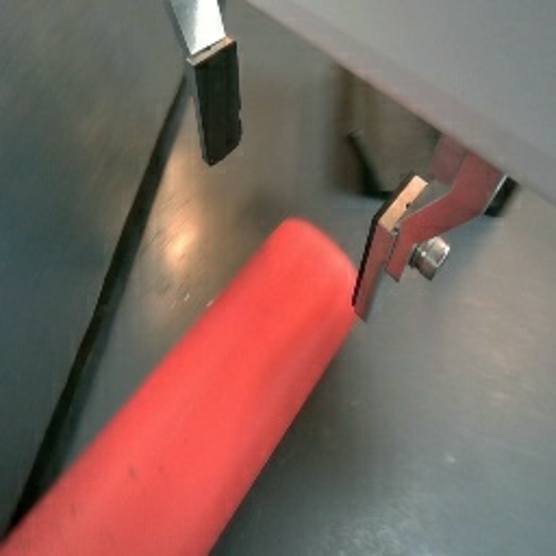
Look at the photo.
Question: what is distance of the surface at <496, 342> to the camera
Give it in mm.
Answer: Estimated at 175 mm.

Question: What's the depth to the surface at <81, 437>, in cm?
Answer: Depth: 15.0 cm.

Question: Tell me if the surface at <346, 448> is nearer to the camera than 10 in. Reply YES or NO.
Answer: YES

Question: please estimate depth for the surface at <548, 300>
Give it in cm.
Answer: About 18.7 cm from the camera.

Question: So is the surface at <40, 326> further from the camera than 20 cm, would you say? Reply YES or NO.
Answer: NO

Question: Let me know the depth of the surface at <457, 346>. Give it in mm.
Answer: Roughly 173 mm from the viewpoint.

